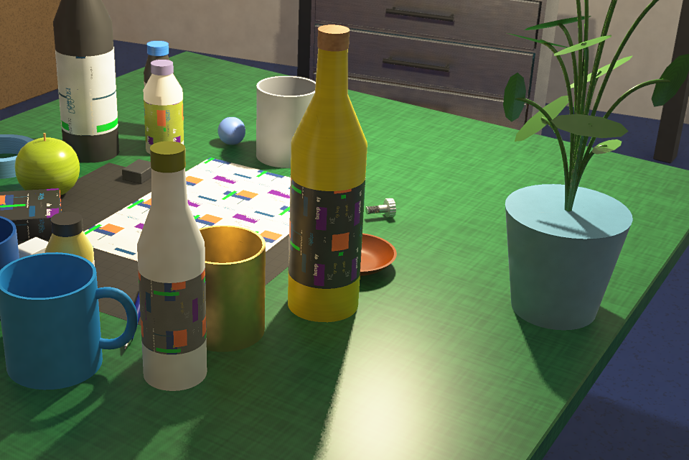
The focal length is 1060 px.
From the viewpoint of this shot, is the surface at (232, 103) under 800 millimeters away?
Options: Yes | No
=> No
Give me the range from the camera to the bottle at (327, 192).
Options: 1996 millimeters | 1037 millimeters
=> 1037 millimeters
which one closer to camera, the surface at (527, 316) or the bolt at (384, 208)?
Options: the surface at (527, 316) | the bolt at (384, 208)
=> the surface at (527, 316)
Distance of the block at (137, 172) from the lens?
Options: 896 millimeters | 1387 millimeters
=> 1387 millimeters
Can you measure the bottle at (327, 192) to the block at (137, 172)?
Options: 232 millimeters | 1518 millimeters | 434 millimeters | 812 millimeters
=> 434 millimeters
